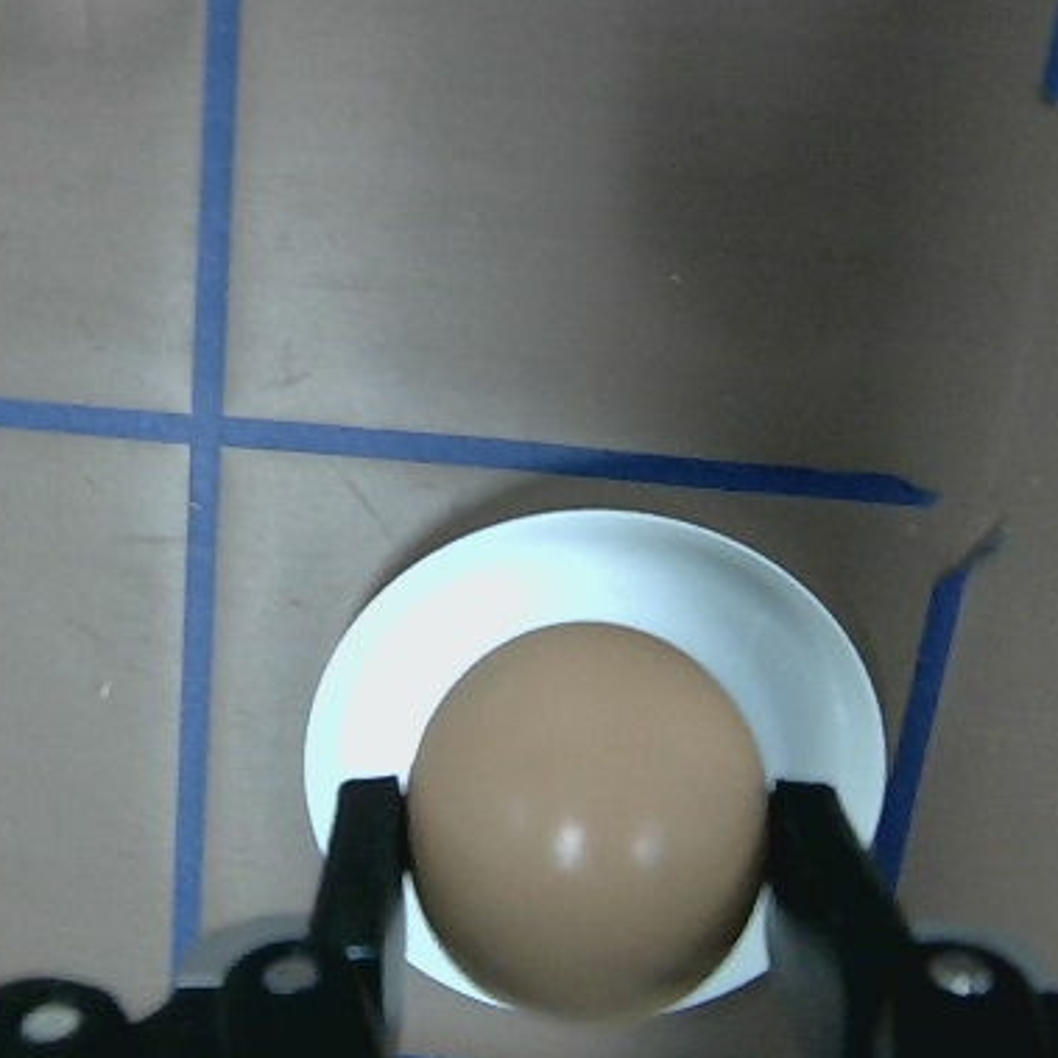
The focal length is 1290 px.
The span of the egg from edge to edge is 3.9 cm.
In this image, the depth of the egg is roughly 13.5 cm.
